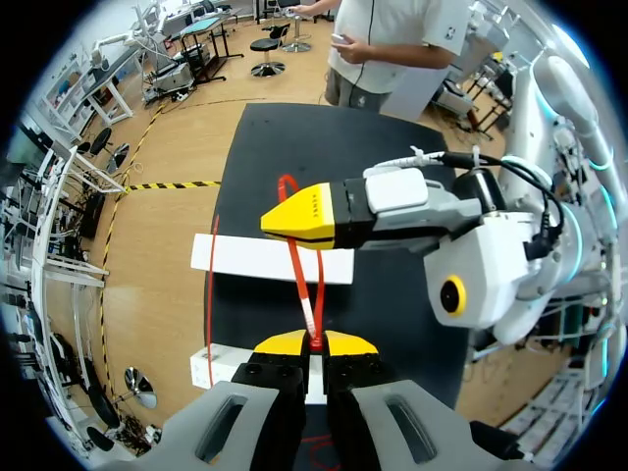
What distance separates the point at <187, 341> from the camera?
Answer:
102.8 cm.
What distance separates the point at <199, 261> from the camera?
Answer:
31.2 cm.
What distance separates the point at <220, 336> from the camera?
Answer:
38.4 cm.
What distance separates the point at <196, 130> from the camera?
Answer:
136.2 cm.
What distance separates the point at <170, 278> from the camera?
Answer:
110.3 cm.
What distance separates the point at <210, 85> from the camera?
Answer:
150.5 cm.
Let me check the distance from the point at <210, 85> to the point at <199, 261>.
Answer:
227.7 cm.
